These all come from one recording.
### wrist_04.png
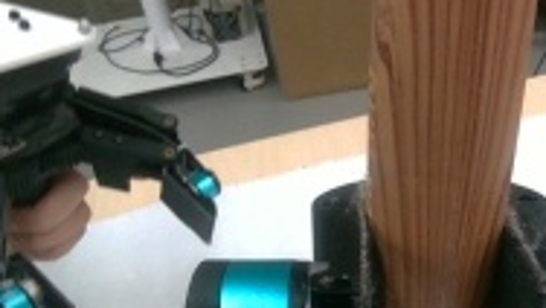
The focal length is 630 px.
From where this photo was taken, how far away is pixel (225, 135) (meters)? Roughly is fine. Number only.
1.9
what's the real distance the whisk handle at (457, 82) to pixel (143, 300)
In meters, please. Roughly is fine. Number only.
0.5
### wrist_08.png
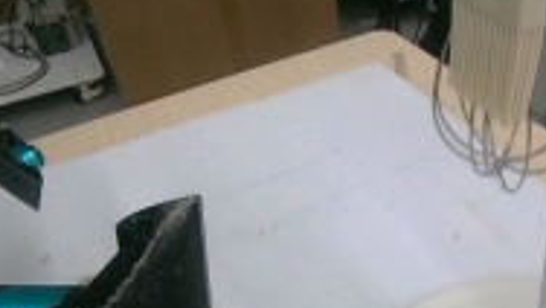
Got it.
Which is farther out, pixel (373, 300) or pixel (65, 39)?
pixel (65, 39)
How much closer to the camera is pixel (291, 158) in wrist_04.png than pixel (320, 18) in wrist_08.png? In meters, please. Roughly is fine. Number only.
1.5
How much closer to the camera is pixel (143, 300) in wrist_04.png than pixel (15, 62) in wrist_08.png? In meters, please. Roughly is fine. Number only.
1.7
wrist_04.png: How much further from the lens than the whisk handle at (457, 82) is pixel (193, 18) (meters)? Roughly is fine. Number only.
2.4
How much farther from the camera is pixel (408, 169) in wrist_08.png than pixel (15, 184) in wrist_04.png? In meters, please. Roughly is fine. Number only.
0.2
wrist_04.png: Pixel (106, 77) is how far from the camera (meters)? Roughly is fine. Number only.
2.2
